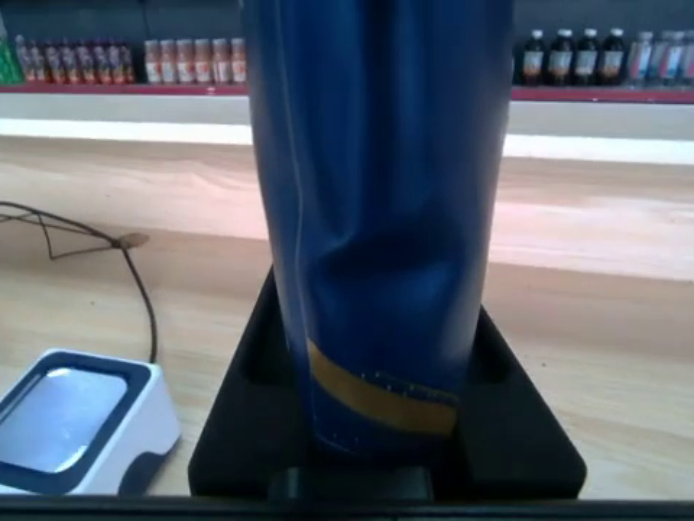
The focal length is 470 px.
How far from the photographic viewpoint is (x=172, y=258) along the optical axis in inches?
22.17

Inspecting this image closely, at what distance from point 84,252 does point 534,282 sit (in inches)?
20.98

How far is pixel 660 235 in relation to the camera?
0.459 metres

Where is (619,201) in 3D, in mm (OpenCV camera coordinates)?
(255, -55, 454)

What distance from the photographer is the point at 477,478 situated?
2.53 inches

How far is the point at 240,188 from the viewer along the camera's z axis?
1.843 feet

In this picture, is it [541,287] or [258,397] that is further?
[541,287]

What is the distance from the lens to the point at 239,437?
0.070m

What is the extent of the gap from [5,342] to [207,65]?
1.422 metres

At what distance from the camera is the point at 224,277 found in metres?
0.518

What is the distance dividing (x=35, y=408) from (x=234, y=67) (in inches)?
59.05

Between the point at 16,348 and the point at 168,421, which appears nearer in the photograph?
the point at 168,421

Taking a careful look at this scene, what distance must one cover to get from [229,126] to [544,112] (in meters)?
0.275

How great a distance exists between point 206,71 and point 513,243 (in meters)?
1.470

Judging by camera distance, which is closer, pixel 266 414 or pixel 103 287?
pixel 266 414

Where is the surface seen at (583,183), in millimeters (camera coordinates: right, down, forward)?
(223, -73, 456)

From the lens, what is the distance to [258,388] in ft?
0.259

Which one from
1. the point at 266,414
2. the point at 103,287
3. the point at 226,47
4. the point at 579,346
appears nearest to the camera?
the point at 266,414

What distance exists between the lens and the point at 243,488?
0.210 ft

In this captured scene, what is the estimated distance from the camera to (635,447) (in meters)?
0.312

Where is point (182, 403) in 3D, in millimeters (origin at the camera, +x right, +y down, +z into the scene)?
(-130, 113, 365)

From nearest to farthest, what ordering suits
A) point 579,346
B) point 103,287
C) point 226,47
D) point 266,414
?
point 266,414
point 579,346
point 103,287
point 226,47

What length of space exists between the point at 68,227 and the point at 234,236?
0.814 ft
